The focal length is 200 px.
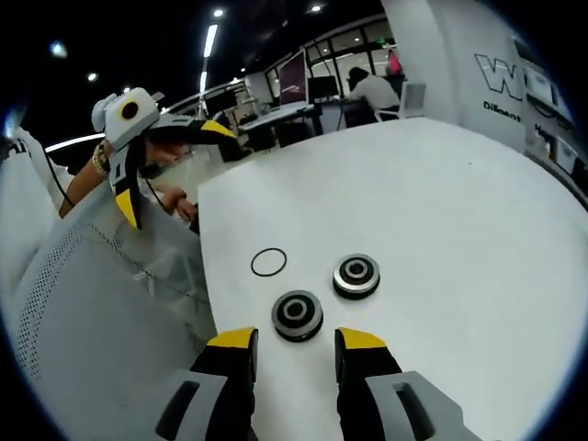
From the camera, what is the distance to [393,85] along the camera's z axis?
1.427 m

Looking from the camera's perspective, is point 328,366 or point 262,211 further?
point 262,211

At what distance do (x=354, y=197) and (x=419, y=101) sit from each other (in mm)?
1989

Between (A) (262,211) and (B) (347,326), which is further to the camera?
(A) (262,211)

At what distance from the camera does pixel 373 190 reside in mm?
295

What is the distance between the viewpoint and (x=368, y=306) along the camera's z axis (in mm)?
156

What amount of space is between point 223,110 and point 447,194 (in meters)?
3.569

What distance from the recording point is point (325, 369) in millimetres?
122

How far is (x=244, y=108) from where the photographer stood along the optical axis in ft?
10.795

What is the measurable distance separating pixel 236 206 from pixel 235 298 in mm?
203

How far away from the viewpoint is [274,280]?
20.3 cm

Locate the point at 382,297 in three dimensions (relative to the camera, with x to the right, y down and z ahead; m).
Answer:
(0.079, 0.059, 0.159)

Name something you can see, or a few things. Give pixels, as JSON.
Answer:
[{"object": "ring", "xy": [268, 262]}]

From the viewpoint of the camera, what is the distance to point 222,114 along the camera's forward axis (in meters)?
2.803

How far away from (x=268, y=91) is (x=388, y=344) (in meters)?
5.362

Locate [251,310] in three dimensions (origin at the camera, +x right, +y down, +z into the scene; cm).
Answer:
(-4.5, 7.6, 17.9)

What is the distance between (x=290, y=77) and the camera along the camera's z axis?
61.5 cm
